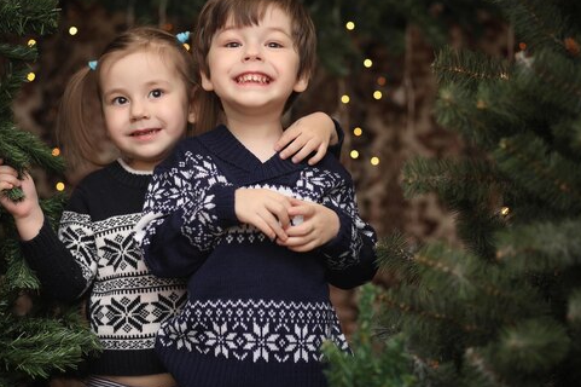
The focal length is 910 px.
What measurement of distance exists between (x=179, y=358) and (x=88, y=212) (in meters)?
0.50

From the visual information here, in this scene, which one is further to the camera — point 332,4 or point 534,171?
point 332,4

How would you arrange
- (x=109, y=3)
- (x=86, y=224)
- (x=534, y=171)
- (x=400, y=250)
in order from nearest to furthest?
1. (x=534, y=171)
2. (x=400, y=250)
3. (x=86, y=224)
4. (x=109, y=3)

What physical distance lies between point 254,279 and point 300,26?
2.12 ft

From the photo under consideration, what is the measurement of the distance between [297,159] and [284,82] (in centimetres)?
19

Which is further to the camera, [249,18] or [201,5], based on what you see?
[201,5]

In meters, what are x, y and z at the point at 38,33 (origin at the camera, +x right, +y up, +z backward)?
(-0.58, 0.37, -2.07)

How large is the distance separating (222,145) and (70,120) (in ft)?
1.96

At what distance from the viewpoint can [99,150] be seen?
8.67 feet

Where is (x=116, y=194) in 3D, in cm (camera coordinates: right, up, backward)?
(-46, 0, -238)

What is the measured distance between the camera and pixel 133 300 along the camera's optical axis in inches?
89.0

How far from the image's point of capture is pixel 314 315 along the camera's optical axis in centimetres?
207

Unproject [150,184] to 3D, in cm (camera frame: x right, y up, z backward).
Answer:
(-34, 2, -222)

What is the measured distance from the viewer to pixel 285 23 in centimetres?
221

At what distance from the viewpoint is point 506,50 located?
4.31 meters

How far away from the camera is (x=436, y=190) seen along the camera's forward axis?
175 centimetres

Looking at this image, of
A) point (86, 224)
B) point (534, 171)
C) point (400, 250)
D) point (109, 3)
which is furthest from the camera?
point (109, 3)

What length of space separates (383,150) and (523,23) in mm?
2684

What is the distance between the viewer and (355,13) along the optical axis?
379cm

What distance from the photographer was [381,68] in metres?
4.32

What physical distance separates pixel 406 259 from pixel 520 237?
503 mm

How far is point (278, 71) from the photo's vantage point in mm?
2168

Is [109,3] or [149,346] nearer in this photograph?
[149,346]
